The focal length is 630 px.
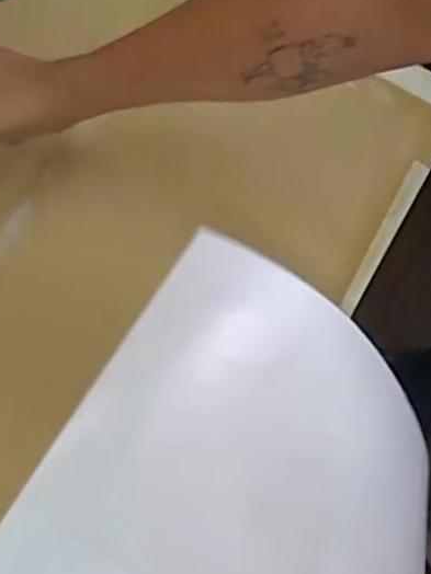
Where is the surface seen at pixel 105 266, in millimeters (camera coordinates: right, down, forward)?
(-93, -18, 530)

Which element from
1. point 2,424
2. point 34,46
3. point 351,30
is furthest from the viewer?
point 34,46

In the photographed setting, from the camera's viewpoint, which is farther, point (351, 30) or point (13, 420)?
point (13, 420)

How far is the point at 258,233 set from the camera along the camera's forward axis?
515 millimetres

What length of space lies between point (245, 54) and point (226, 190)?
0.17 m

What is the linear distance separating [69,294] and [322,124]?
252mm

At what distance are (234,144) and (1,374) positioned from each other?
0.27 m

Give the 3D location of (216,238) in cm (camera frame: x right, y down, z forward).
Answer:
(0.0, -3.7, 47.2)

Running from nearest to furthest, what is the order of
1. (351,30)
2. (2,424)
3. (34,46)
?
(351,30)
(2,424)
(34,46)

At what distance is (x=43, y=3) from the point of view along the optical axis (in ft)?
1.81

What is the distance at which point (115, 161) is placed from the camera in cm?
50.8

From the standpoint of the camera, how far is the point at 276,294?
1.573 ft

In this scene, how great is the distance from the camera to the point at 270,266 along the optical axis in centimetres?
47.9

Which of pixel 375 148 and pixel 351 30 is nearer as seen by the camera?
pixel 351 30

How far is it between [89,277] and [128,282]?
0.111 feet

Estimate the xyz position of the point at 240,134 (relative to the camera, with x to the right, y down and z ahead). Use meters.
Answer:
(0.020, -0.122, 0.497)

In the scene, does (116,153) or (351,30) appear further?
(116,153)

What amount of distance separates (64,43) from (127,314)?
0.26 metres

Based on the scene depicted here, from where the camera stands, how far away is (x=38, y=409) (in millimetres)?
512

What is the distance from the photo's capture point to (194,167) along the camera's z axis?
19.93 inches

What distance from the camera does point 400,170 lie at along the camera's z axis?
0.54 metres

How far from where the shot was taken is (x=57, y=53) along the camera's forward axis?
55.9 cm

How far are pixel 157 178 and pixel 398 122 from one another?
0.21 m
